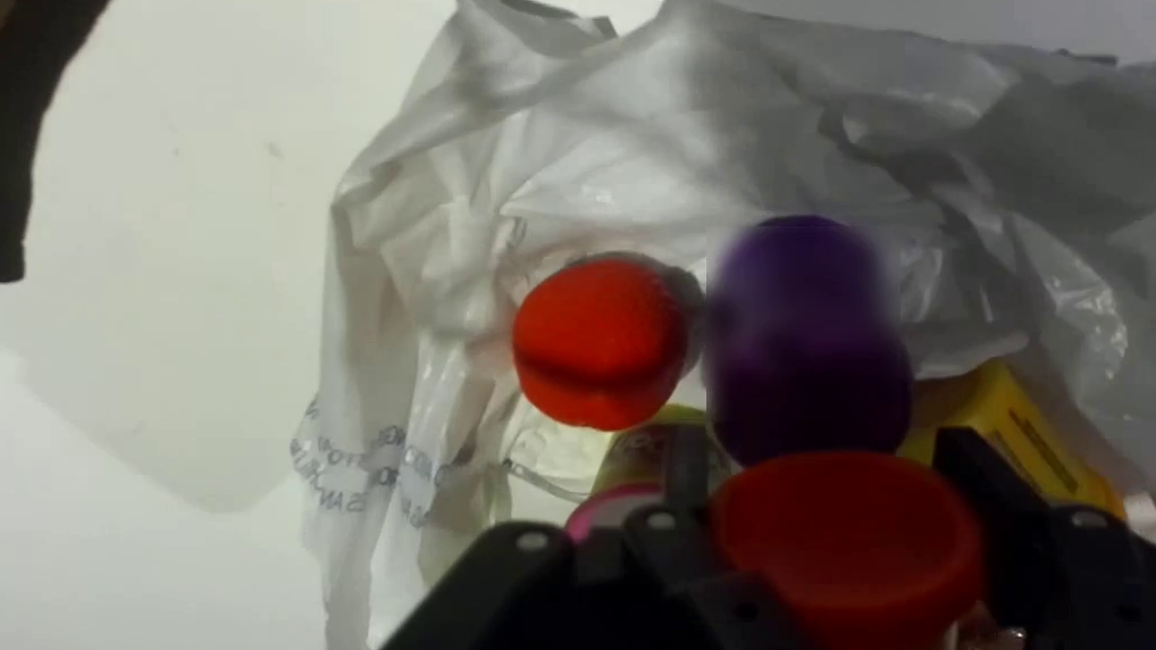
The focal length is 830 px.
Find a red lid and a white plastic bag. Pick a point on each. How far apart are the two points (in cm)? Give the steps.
Red lid: pixel (847, 523), depth: about 14.0 cm
White plastic bag: pixel (989, 182), depth: about 20.9 cm
Offset across the image: about 8.8 cm
Depth offset = 20.9 - 14.0 = 6.9 cm
Straight-line distance = sqrt(offset across the image^2 + depth offset^2) = sqrt(8.8^2 + 6.9^2) = 11.2 cm
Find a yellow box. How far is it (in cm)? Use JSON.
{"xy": [979, 400], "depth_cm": 20.5}
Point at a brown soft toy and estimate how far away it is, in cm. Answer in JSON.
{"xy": [5, 74], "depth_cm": 21.7}
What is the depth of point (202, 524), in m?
0.31
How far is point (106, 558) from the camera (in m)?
0.32
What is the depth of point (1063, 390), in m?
0.22
